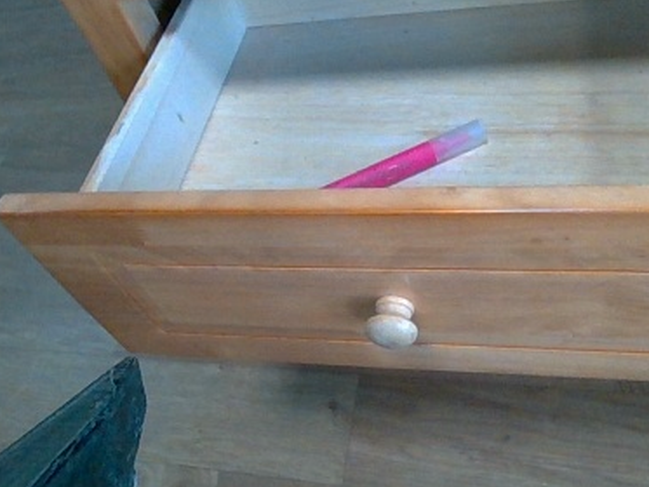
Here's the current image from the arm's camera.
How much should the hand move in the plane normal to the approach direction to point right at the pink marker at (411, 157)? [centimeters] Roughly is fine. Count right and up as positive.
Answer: 2, -11
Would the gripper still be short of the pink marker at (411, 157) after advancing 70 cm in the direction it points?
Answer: Nope.
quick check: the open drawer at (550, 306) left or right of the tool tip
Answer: right
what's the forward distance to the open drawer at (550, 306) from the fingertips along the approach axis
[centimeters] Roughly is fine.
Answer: 18
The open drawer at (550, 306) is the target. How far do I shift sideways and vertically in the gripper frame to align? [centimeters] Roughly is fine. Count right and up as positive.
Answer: 8, -12
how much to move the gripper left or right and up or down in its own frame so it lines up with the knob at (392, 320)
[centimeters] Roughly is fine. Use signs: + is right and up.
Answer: 1, -13
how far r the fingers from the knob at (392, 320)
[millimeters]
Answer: 219
